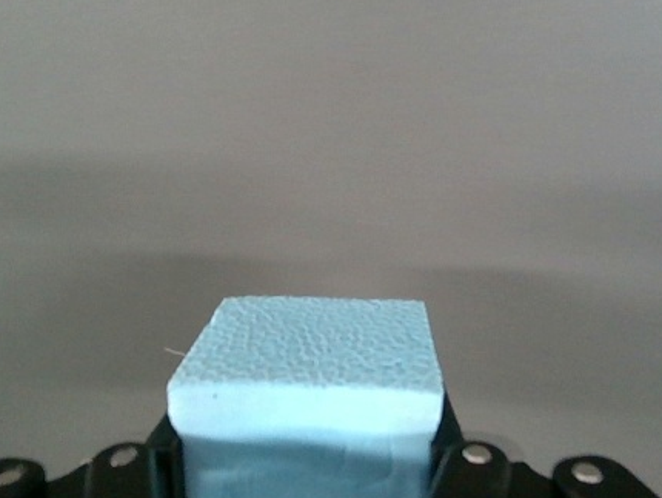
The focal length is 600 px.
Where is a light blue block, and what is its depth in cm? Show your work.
Pixel: (305, 398)
Edge pixels: (179, 432), (434, 432)
Apparent span = 434 - 179 = 255 px
Physical span ≈ 5.3 cm
Depth = focal length × physical span / apparent span = 600 × 5.3 / 255 = 12.5 cm
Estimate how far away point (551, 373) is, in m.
0.314
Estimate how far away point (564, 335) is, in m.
0.309
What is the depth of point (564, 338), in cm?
30.9
